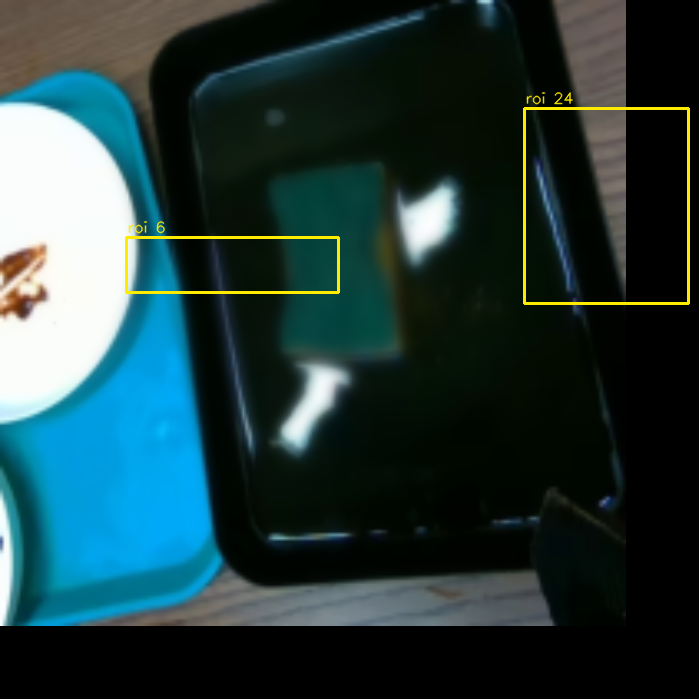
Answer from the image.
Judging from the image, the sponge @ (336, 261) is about nine centimetres long.
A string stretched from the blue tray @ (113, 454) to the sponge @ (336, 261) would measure sixteen centimetres.
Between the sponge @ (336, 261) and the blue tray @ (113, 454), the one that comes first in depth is the sponge.
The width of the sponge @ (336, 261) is five centimetres.
